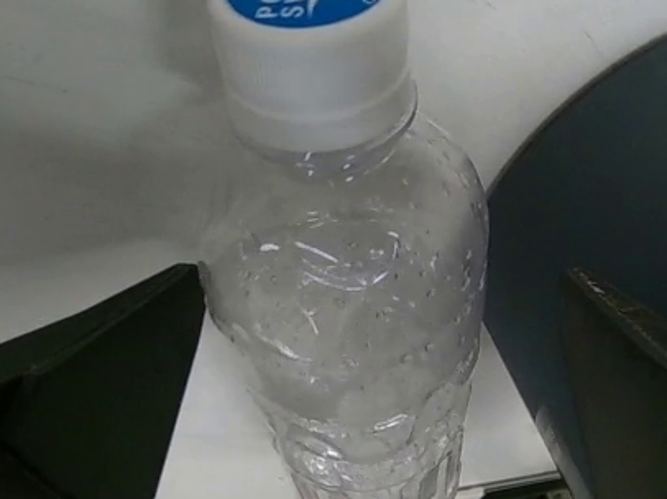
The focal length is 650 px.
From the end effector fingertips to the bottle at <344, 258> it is 2.5 centimeters.
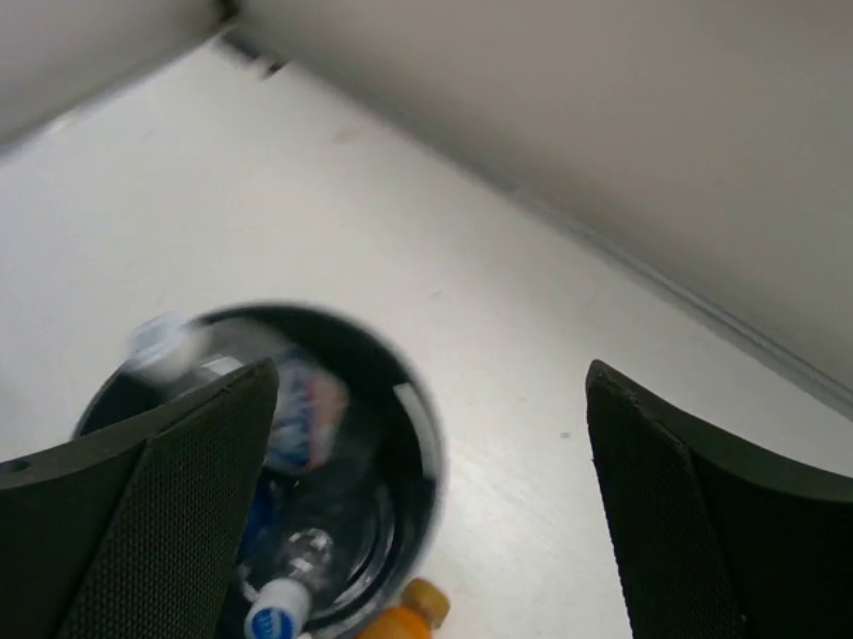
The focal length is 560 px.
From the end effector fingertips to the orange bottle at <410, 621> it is 35.9 centimeters.
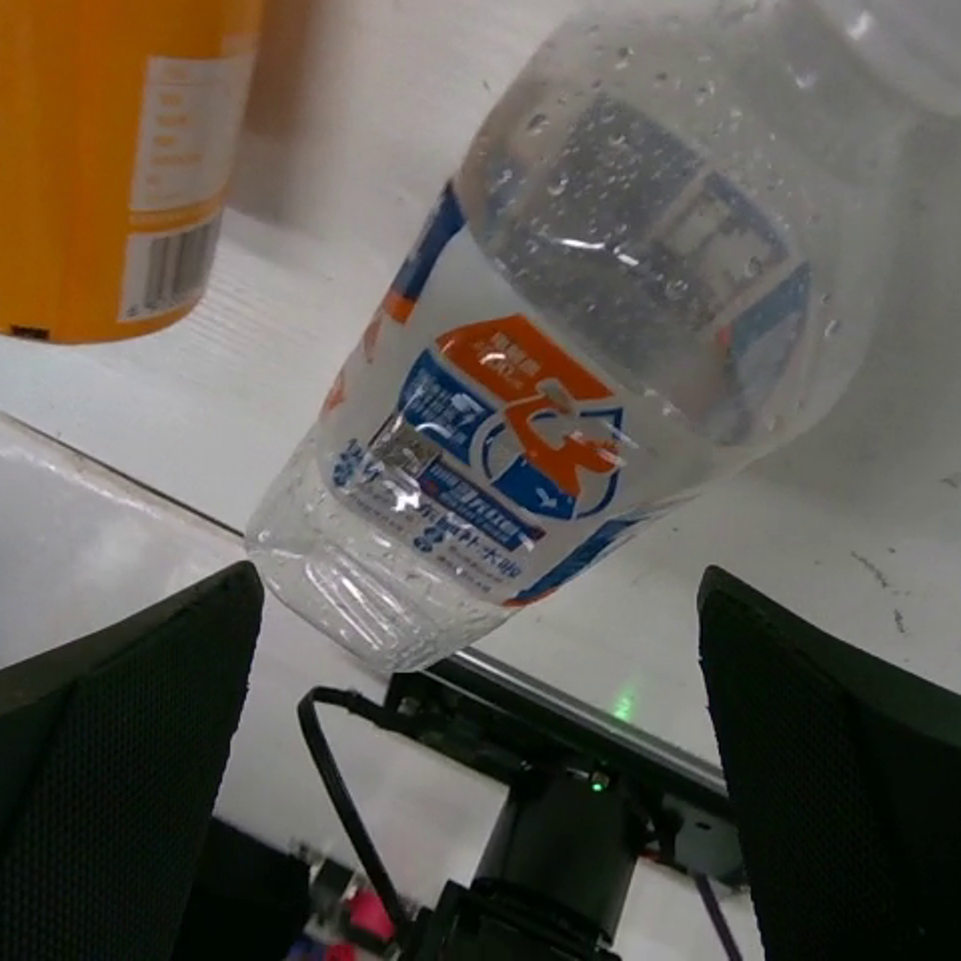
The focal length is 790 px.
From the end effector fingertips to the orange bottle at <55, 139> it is 10.0 centimeters.
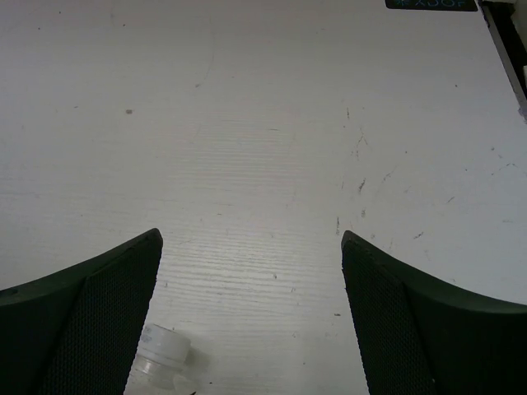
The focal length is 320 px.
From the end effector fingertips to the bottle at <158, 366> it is 10.1 centimeters.
